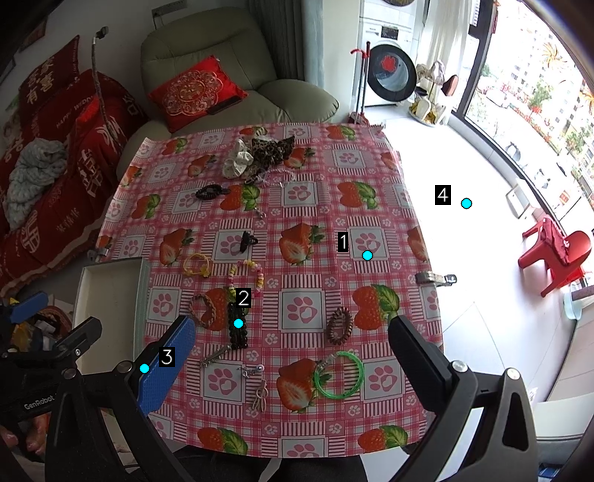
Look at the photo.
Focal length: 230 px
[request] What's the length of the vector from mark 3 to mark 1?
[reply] Looks like 38.8 cm.
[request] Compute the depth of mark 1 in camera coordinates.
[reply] The depth is 39.9 cm.
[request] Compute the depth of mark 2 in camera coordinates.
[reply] That's 34.5 cm.
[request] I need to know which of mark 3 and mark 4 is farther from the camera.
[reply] Mark 4, by depth.
